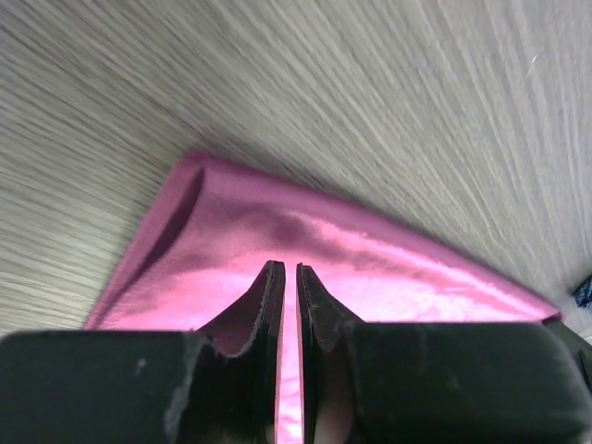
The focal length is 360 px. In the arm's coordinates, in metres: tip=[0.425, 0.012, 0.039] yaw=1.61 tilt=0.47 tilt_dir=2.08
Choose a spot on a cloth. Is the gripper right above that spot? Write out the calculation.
Cloth: at (220, 217)
Where the gripper would land: (268, 236)
Error right in the picture: about -0.020 m
Error up in the picture: about 0.017 m
Picture right, in the arm's axes = (cos(yaw), sin(yaw)) = (cos(1.61), sin(1.61)) = (-0.039, 0.999)
Picture up, in the arm's axes = (-sin(yaw), cos(yaw)) = (-0.999, -0.039)
Move = error right * picture right + error up * picture up = -0.020 * (-0.039, 0.999) + 0.017 * (-0.999, -0.039) = (-0.016, -0.021) m
Target = tip + move = (0.425, 0.012) + (-0.016, -0.021) = (0.409, -0.009) m
Distance to move = sqrt((-0.016)^2 + (-0.021)^2) = 0.026 m
Lined up (within 0.02 m)? 0.026 >= 0.02, so no
